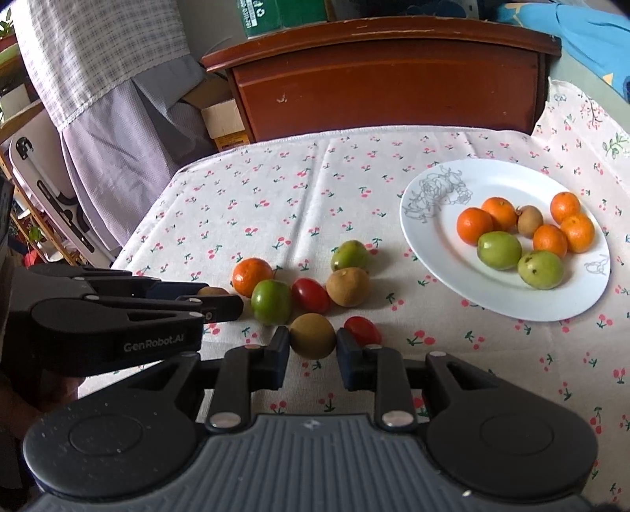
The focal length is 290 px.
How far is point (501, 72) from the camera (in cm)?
26.0
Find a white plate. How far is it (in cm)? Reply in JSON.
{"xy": [434, 199], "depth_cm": 24.5}
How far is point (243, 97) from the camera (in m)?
0.367
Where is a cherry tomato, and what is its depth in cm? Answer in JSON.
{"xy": [309, 294], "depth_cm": 19.6}
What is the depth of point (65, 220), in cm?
59.5
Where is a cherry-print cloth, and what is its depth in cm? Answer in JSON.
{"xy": [285, 201], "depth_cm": 30.5}
